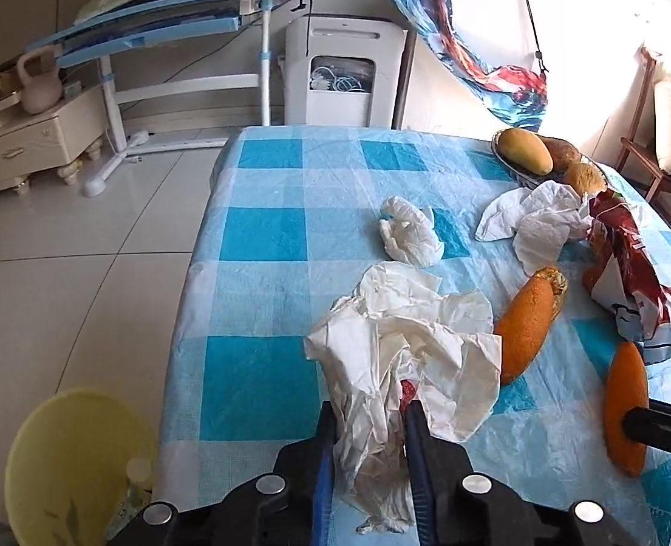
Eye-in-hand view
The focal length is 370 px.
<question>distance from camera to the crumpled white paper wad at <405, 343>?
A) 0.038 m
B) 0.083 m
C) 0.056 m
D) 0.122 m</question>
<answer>D)</answer>
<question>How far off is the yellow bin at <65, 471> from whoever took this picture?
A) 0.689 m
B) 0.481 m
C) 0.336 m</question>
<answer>C)</answer>
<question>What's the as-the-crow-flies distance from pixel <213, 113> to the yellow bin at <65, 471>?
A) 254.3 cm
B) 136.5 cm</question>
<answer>B)</answer>
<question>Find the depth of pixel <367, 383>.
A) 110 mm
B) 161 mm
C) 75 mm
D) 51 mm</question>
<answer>A)</answer>
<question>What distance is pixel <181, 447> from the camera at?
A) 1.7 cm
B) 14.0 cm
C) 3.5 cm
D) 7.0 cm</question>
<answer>B)</answer>
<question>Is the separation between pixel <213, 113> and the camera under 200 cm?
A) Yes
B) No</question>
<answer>A)</answer>
